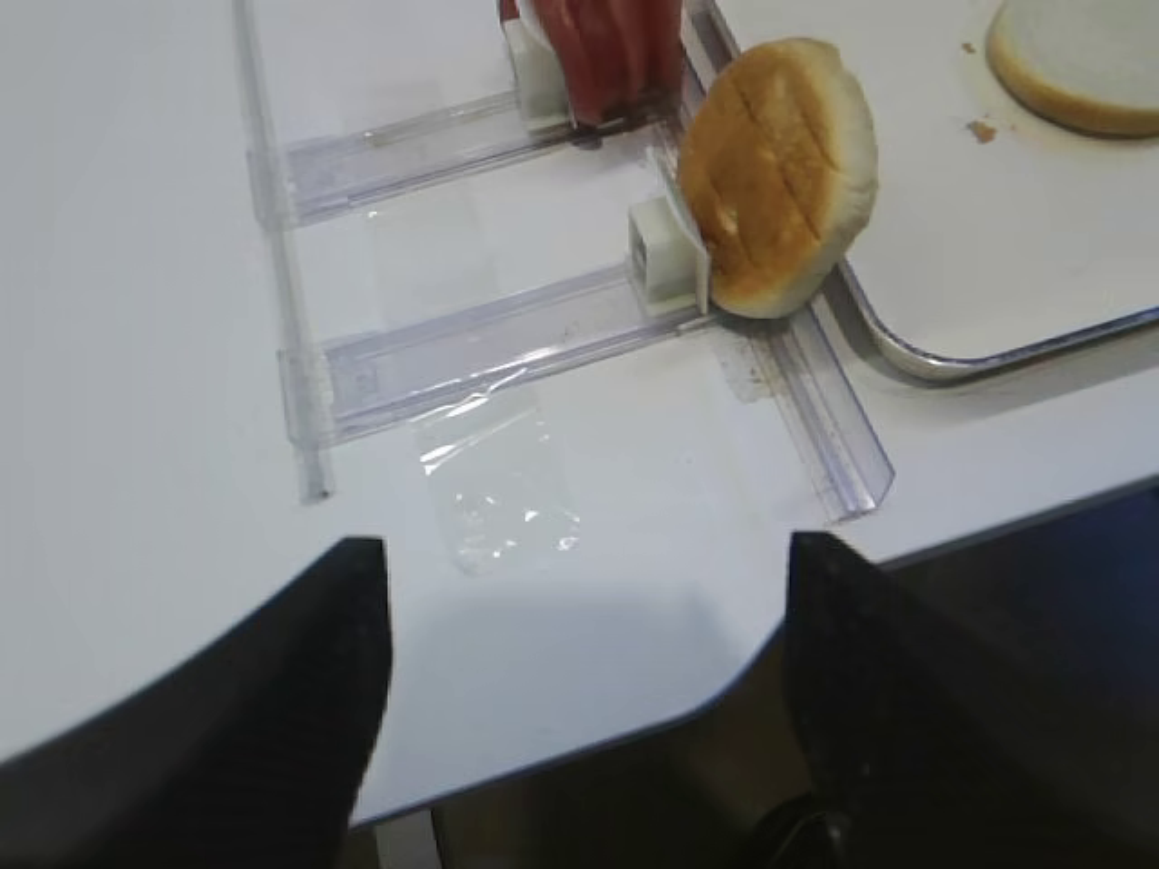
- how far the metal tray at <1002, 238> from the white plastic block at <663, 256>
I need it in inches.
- Approx. 5.1 inches.
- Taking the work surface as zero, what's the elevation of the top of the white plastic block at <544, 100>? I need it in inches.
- Approx. 1.8 inches.
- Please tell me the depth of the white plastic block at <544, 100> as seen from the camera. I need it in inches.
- Approx. 14.0 inches.
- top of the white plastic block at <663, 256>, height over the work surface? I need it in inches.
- Approx. 1.8 inches.
